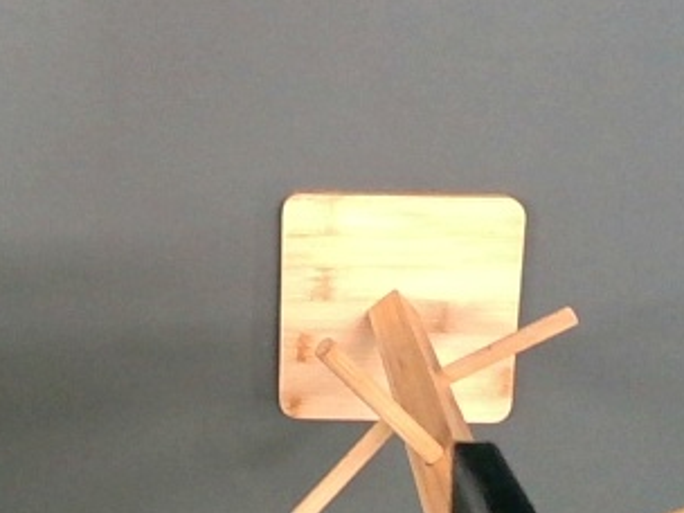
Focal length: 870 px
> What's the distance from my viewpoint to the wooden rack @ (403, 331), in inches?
Approx. 21.0 in
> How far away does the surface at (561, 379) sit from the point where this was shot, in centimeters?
Approx. 63.6 cm
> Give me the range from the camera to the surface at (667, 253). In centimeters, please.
Approx. 61.5 cm
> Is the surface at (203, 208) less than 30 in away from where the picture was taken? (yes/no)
Yes
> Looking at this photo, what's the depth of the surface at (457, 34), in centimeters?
Approx. 56.2 cm
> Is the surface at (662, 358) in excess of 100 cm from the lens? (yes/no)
No
